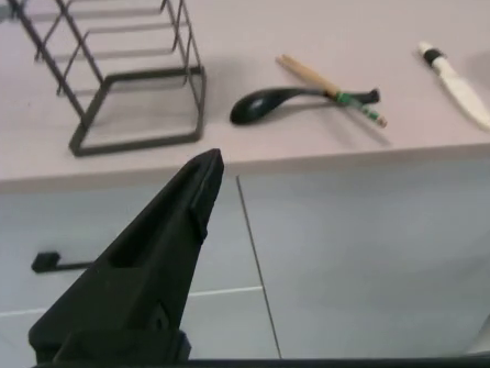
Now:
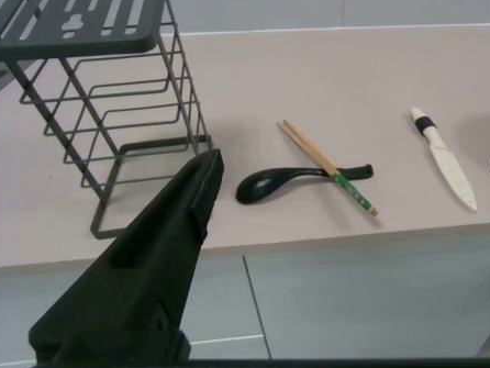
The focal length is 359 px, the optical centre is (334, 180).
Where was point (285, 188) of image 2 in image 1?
[283, 111]
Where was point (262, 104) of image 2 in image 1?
[259, 42]
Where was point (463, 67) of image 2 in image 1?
[473, 12]
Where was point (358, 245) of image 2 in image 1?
[364, 165]
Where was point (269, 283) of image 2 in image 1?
[267, 217]
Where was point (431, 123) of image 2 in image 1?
[440, 54]
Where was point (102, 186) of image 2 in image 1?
[85, 110]
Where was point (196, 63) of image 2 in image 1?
[191, 9]
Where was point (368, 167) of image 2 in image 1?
[374, 92]
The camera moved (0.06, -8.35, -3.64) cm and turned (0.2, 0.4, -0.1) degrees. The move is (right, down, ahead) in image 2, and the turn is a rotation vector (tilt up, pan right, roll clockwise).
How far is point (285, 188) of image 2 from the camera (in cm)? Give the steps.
In image 1: (283, 111)
Lens distortion: small
Without the rotation = (283, 111) rotated by (-0.2, -0.4, 0.1) degrees = (281, 112)
Parallax in y = 112 − 188 = -76 px
Pixels from centre = 112 − 180 = -68 px
Depth = (focal length × move down − pixels from centre × move ahead) ÷ parallax = (359 × (-8.35) − (-68) × (-3.64)) ÷ (-76) = (-2997.65 − 247.52) ÷ (-76) = -3245.17 ÷ (-76) = 42.7 cm
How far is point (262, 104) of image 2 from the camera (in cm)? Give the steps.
In image 1: (259, 42)
Lens distortion: small
Without the rotation = (259, 42) rotated by (-0.2, -0.4, 0.1) degrees = (257, 43)
Parallax in y = 43 − 104 = -61 px
Pixels from centre = 43 − 180 = -137 px
Depth = (focal length × move down − pixels from centre × move ahead) ÷ parallax = (359 × (-8.35) − (-137) × (-3.64)) ÷ (-61) = (-2997.65 − 498.68) ÷ (-61) = -3496.33 ÷ (-61) = 57.3 cm
